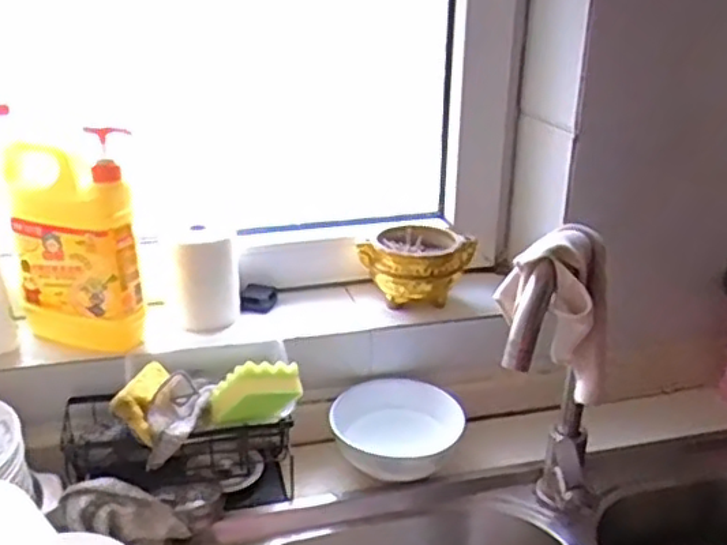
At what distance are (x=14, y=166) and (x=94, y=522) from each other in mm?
371

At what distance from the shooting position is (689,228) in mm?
1198

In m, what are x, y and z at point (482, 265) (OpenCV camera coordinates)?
(0.163, -0.010, 1.057)

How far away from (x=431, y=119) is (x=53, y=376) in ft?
2.085

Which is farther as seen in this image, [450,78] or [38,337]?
[450,78]

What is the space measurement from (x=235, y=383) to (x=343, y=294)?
268 mm

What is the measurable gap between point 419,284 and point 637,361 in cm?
32.9

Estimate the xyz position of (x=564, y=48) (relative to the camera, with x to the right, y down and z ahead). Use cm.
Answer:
(22.9, -25.7, 88.2)

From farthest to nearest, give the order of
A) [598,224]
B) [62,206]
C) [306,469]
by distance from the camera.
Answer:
1. [598,224]
2. [306,469]
3. [62,206]

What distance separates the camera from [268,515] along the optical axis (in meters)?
0.817

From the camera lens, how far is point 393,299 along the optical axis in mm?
920

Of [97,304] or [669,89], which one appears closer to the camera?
[97,304]

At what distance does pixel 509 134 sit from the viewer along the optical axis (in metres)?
0.995

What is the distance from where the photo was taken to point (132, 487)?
28.94 inches

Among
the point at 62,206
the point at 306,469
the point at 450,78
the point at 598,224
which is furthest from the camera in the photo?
the point at 598,224

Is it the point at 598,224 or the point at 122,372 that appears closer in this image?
the point at 122,372

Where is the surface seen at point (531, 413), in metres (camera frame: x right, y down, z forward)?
(0.209, 0.176, 0.961)

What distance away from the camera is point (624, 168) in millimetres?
1120

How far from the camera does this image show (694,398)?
1027mm

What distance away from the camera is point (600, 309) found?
0.670m

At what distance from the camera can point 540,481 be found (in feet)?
2.798

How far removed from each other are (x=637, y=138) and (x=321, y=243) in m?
0.460

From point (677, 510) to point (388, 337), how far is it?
1.356 feet
